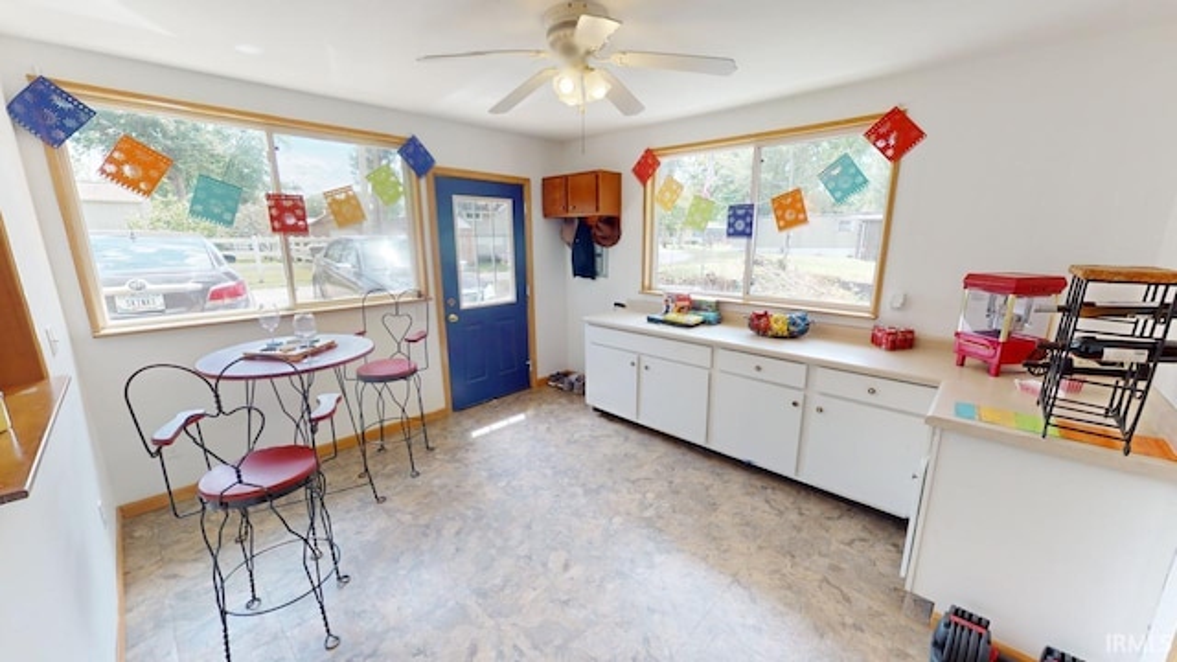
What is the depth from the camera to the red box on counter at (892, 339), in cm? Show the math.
Edge pixels: (870, 336), (915, 340)
Physical size across the line of sight ≈ 25.9 cm
Apparent size = √((915 - 870)² + (340 - 336)²) = 45 px
Focal length ≈ 440 px
Distance = focal length × physical size / apparent size = 440 × 25.9 / 45 = 253.2 cm
